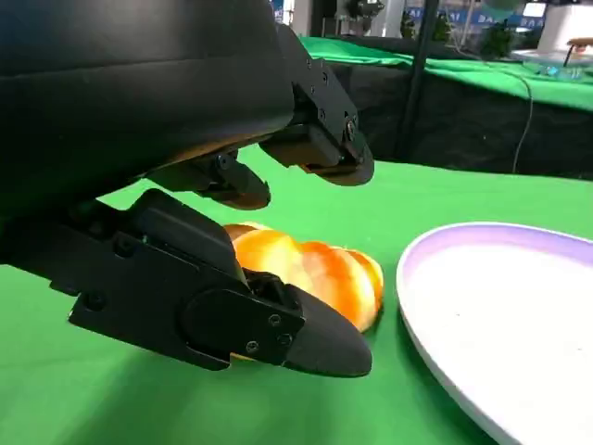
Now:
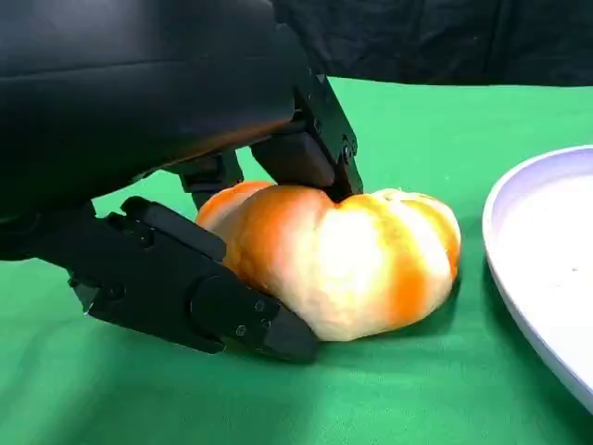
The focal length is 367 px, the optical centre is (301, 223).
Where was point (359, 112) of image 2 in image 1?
[296, 174]
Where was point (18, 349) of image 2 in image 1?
out of view
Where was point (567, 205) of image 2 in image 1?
[455, 263]
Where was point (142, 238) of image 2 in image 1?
on the gripper
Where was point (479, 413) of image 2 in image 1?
[395, 417]
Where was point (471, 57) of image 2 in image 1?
[385, 133]
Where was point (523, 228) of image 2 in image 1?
[425, 280]
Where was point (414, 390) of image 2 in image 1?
[349, 403]
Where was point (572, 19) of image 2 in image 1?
[459, 115]
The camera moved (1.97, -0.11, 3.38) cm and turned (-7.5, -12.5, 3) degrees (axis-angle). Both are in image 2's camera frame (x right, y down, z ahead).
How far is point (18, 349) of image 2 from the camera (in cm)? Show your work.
Match in image 1: out of view, so can't triangulate
Depth by eye ≈ 14.2 cm
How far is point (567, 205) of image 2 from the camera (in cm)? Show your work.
Match in image 1: (455, 263)
Lens distortion: small
Without the rotation = (455, 263) rotated by (7.5, 12.5, -3) degrees = (560, 205)
Disparity in x = 560 − 567 = -7 px, too small to triangulate
Depth by eye ≈ 18.0 cm
